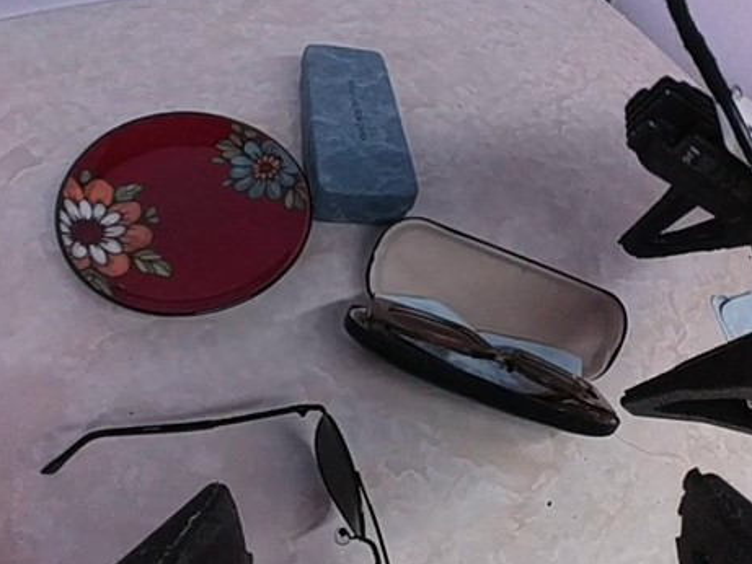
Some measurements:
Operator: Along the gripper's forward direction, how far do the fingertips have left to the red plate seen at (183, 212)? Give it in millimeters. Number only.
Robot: 236
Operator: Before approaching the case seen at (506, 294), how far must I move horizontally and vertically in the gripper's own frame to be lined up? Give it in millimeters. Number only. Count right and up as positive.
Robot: [+31, -101]
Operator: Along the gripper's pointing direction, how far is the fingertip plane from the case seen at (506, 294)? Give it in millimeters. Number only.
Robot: 234
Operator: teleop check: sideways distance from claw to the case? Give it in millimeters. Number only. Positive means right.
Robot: +31
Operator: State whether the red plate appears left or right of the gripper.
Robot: left
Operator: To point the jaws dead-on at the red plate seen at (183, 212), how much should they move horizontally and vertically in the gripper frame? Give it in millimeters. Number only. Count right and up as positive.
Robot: [-166, -46]
